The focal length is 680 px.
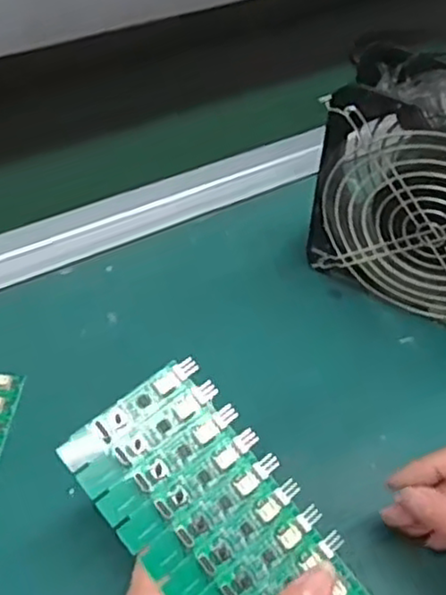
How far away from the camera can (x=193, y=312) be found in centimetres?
44.1

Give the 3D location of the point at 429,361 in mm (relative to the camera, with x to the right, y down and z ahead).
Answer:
(129, 40, 415)

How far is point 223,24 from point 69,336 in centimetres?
74.5

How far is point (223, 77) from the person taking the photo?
1.06 meters

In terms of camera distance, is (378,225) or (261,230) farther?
(261,230)

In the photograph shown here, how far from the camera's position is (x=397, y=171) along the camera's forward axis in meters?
0.36

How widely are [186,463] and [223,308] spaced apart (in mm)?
163

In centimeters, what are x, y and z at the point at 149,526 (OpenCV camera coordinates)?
(-3.0, 9.4, 28.2)

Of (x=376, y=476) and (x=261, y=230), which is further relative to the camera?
(x=261, y=230)

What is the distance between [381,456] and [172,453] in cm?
14.2

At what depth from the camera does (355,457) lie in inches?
14.87

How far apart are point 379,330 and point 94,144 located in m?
0.73

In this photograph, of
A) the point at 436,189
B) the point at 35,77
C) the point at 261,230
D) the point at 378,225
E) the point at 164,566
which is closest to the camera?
the point at 164,566

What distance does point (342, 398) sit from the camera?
403mm

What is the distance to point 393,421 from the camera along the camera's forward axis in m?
0.39

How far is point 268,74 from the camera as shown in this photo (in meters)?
1.06

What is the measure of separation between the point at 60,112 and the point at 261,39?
0.32 meters

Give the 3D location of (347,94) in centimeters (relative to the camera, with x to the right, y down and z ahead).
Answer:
(6.6, -10.8, 35.2)

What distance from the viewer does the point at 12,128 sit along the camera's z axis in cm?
99.4

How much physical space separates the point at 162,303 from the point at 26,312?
3.34 inches

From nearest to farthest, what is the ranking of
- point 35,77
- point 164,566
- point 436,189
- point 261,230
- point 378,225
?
point 164,566, point 436,189, point 378,225, point 261,230, point 35,77

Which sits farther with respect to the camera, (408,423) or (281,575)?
(408,423)

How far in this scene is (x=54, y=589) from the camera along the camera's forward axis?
1.351 feet
